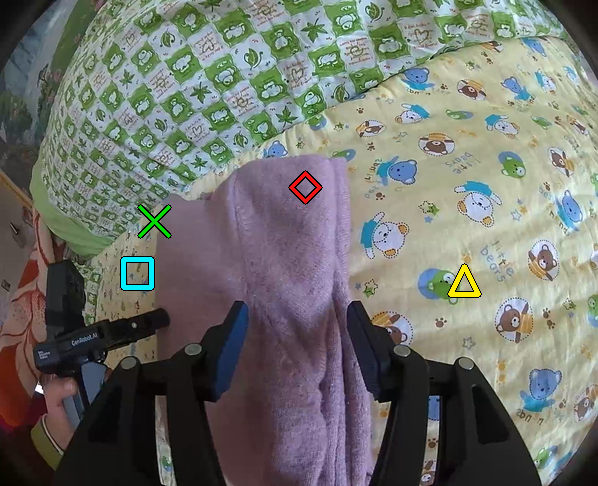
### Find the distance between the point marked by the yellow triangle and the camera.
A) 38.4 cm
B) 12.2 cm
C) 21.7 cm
B

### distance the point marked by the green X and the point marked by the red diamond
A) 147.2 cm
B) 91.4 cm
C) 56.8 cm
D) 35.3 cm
D

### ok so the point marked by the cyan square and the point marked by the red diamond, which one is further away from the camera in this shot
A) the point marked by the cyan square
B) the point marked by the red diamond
A

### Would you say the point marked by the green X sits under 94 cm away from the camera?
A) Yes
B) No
A

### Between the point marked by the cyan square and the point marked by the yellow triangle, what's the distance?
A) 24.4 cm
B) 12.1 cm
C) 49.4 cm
C

